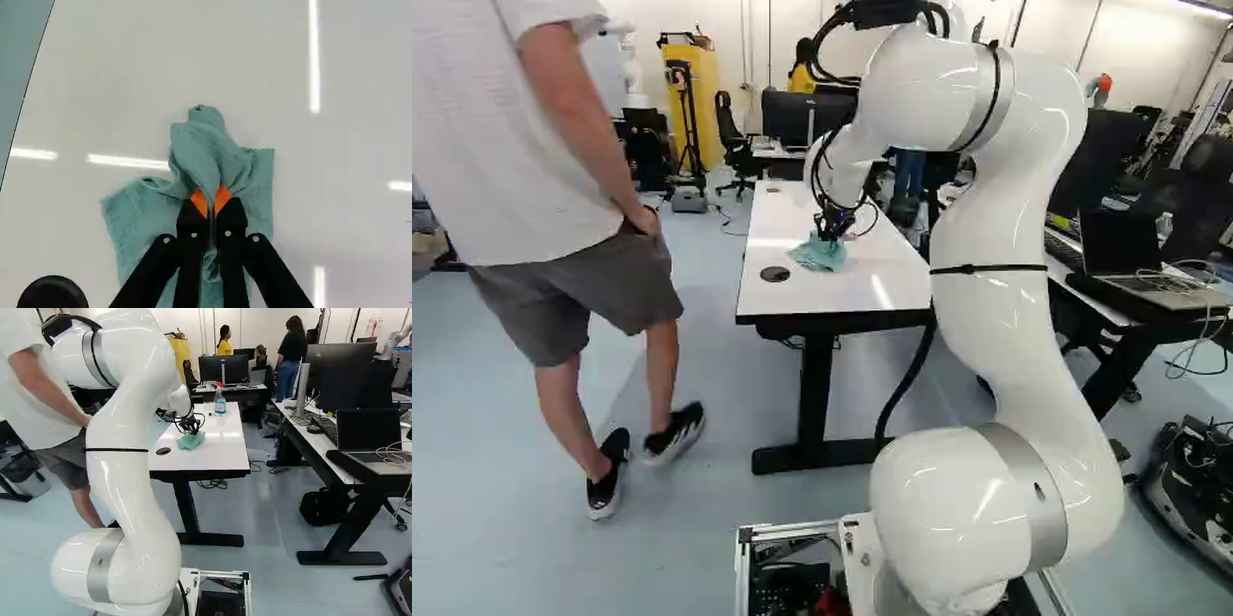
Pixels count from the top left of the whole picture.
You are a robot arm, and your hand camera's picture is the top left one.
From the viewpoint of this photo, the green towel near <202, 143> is 7.7 in away.
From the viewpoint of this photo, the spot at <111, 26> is 10.8 in away.
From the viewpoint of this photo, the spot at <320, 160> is 8.6 in away.
